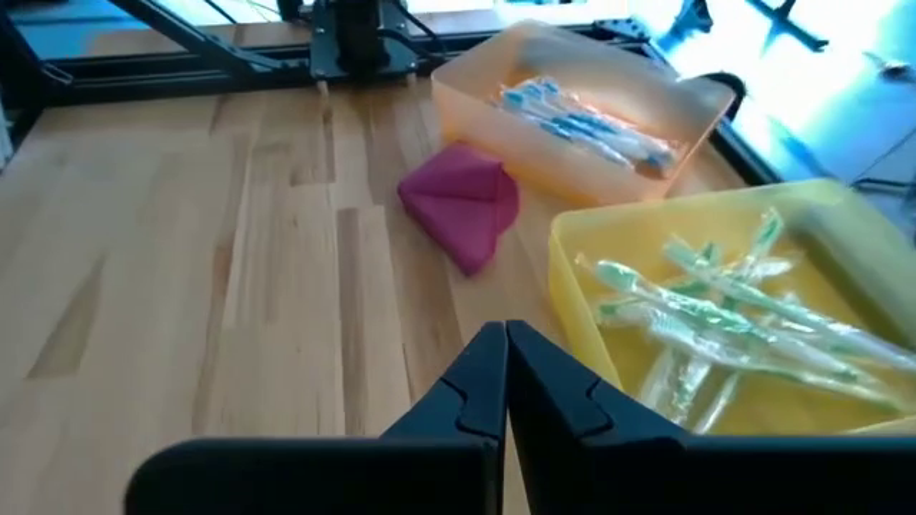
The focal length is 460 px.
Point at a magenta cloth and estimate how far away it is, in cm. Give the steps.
Location: (460, 192)
Edges: (429, 235), (502, 169)
Size in pixels = √((502 − 429)² + (235 − 169)²) = 98 px
True size ≈ 9.1 cm
Distance from the camera = focal length × true size ÷ size in pixels = 460 × 9.1 ÷ 98 = 42.7 cm
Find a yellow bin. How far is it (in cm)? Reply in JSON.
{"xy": [850, 278], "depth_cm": 37.0}
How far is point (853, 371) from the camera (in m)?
0.305
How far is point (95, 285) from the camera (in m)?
0.362
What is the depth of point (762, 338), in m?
0.305
